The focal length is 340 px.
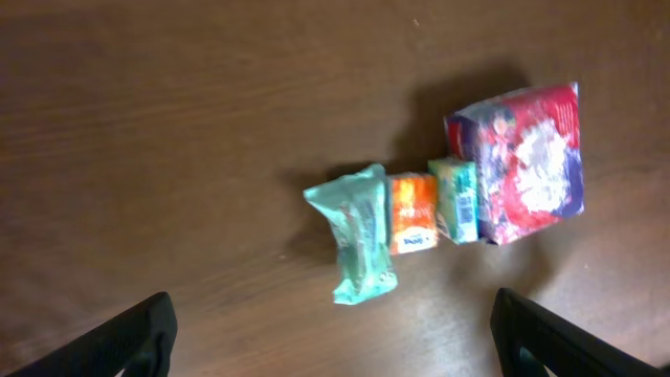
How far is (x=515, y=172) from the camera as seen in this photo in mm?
312

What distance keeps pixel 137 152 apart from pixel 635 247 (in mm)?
607

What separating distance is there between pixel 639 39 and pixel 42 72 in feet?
1.985

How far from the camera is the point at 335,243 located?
0.341 metres

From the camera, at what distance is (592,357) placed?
6.3 cm

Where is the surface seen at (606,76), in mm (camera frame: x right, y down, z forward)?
(317, -131, 394)

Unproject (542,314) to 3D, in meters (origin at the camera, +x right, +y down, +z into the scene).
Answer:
(0.048, 0.029, 0.078)

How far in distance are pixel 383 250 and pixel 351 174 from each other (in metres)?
0.080

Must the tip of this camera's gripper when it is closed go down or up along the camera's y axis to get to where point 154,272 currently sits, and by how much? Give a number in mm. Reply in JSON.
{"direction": "down", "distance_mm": 41}

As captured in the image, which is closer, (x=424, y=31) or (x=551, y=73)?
(x=424, y=31)

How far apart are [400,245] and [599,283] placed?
0.320 metres

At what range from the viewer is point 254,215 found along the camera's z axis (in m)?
0.317

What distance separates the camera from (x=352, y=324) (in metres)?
0.363

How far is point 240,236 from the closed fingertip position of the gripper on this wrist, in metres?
0.239

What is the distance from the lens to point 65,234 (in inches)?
11.00

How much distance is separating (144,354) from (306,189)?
248mm

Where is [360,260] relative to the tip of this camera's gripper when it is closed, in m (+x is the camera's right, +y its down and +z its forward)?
(0.023, 0.030, 0.208)

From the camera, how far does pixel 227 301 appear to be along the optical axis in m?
0.324

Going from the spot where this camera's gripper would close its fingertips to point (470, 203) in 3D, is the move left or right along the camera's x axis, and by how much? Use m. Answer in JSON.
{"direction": "right", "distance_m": 0.125}

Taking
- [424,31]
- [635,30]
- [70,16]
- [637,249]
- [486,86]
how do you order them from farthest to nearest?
[637,249], [635,30], [486,86], [424,31], [70,16]

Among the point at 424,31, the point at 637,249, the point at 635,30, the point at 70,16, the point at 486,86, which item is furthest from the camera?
the point at 637,249

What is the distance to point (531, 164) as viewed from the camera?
0.312 m

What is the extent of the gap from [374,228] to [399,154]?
85mm

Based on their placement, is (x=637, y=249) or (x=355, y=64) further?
(x=637, y=249)

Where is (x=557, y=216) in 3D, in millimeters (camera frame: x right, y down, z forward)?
(222, 27, 338)

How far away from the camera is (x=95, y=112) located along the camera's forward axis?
27.1 cm

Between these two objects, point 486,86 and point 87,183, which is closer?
point 87,183
